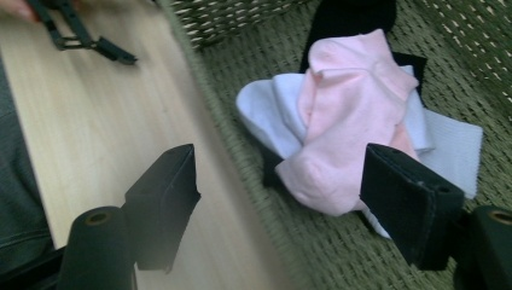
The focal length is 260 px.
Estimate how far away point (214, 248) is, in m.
0.244
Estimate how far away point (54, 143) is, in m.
0.278
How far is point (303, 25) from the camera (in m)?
0.285
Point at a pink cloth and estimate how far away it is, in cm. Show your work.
Pixel: (358, 87)
Edge pixels: (298, 106), (408, 138)
Size in pixels = sqrt((408 - 298)^2 + (138 - 106)^2) = 115 px
Real size: about 9.2 cm
Distance = focal length * real size / size in pixels = 260 * 9.2 / 115 = 20.8 cm
